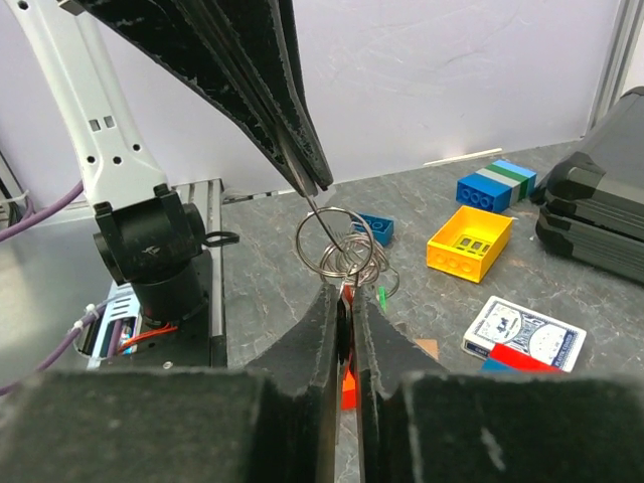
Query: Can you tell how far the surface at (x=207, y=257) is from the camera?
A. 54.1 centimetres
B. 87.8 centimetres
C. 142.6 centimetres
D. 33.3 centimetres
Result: A
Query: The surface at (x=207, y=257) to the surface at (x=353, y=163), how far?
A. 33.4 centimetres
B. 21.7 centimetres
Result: A
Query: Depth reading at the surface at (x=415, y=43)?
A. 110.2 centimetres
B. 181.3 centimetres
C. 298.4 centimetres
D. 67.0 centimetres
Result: D
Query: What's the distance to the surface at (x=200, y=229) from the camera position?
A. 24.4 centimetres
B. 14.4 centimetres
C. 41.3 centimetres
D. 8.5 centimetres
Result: C
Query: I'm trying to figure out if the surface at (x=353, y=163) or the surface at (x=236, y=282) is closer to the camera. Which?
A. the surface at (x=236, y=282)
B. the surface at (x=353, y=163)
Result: A
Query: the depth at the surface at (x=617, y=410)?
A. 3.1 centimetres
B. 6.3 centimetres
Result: A
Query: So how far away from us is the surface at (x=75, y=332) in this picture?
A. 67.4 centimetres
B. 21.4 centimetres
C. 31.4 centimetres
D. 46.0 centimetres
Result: D
